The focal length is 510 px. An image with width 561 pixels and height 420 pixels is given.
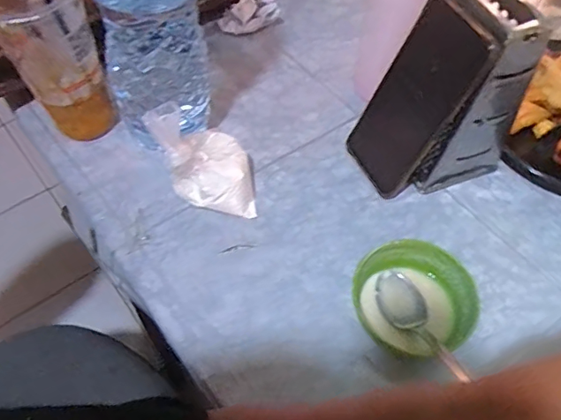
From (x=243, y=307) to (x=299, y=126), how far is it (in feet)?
0.684

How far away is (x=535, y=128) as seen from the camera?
0.525m

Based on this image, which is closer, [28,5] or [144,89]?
[28,5]

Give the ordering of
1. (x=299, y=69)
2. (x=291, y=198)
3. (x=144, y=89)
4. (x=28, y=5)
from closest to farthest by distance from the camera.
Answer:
(x=28, y=5)
(x=144, y=89)
(x=291, y=198)
(x=299, y=69)

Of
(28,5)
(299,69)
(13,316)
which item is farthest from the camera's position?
(13,316)

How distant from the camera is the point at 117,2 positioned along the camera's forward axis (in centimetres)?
39.5

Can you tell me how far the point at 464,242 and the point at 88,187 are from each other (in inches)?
13.71

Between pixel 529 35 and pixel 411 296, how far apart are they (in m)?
0.213

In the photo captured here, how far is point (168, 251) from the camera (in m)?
0.446

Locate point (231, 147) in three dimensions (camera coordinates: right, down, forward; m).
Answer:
(-0.045, -0.057, 0.473)

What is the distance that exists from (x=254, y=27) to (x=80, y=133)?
0.240 metres

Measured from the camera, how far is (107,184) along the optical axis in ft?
1.556

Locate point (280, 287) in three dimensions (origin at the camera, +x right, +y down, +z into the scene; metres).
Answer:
(0.000, 0.066, 0.430)

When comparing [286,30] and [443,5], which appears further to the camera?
[286,30]

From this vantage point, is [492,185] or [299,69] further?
[299,69]

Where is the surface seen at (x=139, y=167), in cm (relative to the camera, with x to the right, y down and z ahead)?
(-13.6, -4.1, 49.2)

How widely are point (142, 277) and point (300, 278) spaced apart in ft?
0.443

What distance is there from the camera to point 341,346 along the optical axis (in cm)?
39.9

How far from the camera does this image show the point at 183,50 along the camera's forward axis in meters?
0.428

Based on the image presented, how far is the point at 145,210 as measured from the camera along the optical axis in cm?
46.8

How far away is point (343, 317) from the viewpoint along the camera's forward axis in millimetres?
414

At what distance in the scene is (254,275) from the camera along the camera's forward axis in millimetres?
434
